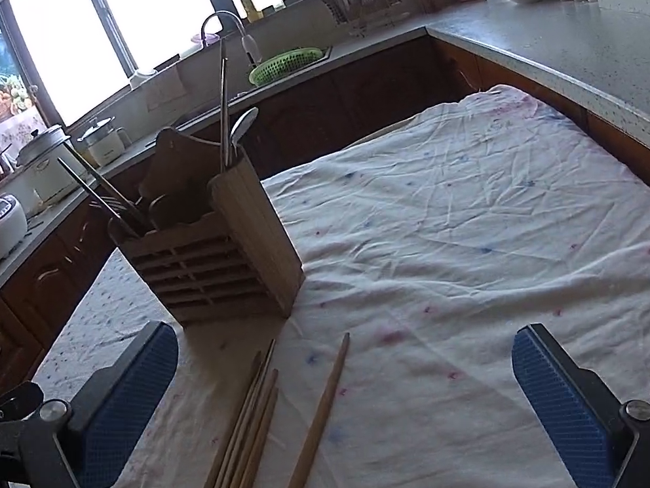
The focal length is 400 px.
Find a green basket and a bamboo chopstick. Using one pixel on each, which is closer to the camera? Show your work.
Green basket: at (299, 58), depth ~ 138.0 cm
Bamboo chopstick: at (306, 458), depth ~ 21.6 cm
Compare the depths: 21.6 < 138.0
Answer: bamboo chopstick
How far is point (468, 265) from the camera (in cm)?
30.8
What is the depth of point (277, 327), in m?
0.34
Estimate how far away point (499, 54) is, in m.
0.62
